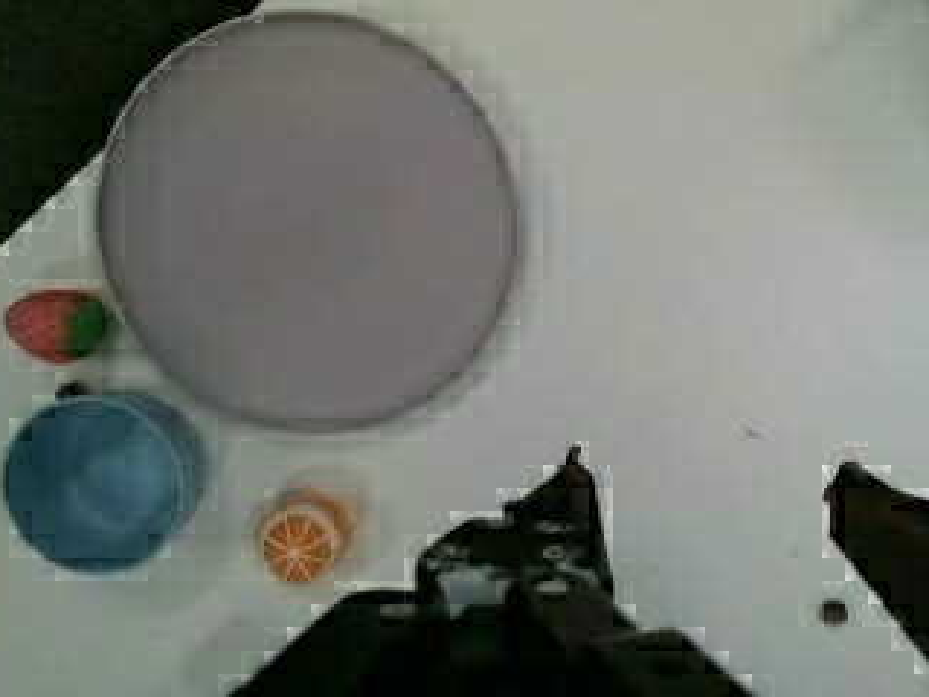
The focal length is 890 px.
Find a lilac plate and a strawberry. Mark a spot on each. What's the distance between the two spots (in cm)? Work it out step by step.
Lilac plate: pixel (309, 219), depth ≈ 53.0 cm
Strawberry: pixel (53, 323), depth ≈ 49.9 cm
Gap in the image plane ≈ 14.7 cm
Depth gap = 53.0 - 49.9 = 3.1 cm
Total distance = sqrt(gap in the image plane^2 + depth gap^2) = sqrt(14.7^2 + 3.1^2) = 15.0 cm
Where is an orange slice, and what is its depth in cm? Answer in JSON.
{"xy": [303, 535], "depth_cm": 50.3}
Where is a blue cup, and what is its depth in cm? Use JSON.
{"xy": [97, 480], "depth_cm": 52.2}
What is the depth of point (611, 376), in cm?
53.0
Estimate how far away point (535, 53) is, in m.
0.538
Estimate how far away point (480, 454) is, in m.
0.529
